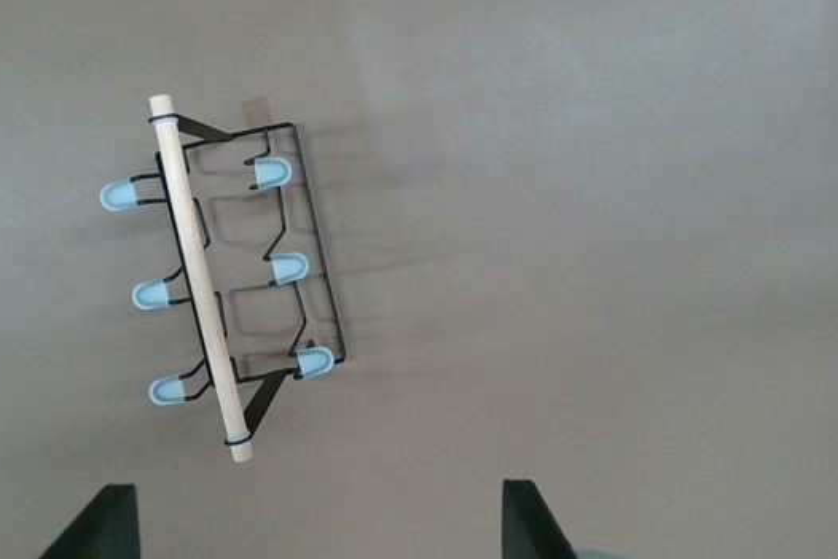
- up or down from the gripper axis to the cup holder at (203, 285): up
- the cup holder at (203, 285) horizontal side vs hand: left
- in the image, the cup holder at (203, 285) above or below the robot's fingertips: above
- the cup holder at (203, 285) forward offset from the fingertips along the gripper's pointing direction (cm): 24.9
